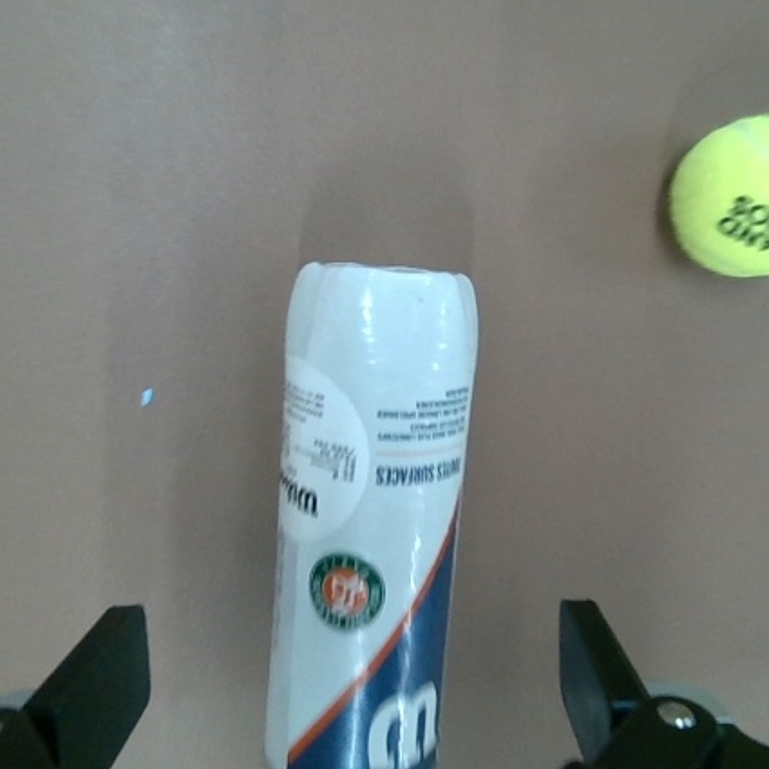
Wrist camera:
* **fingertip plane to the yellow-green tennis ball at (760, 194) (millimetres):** 123
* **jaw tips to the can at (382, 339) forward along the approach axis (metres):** 0.089
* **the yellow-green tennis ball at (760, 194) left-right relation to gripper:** right
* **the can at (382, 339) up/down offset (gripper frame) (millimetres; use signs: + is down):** -57
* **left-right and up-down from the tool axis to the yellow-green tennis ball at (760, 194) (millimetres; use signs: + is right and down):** 154, -111
